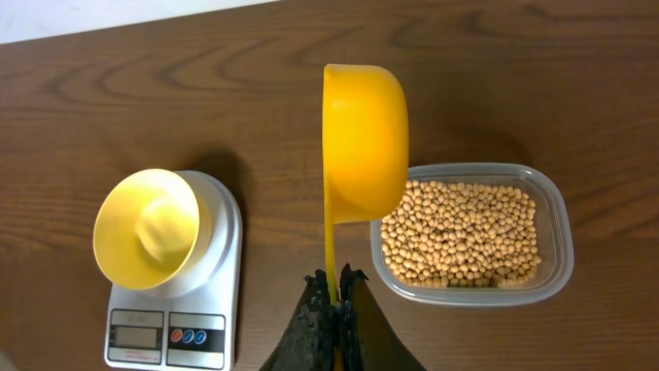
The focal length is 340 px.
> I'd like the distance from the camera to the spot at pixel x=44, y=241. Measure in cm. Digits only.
44.4
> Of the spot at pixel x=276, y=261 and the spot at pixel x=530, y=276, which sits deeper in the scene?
spot at pixel x=276, y=261
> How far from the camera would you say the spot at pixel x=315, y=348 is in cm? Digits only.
6.4
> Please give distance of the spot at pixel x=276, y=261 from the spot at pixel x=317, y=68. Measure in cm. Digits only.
25.0
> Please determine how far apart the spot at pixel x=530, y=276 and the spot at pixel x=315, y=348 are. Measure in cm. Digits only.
28.8
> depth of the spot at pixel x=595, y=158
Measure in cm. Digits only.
34.5
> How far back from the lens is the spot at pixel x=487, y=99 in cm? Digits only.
38.4
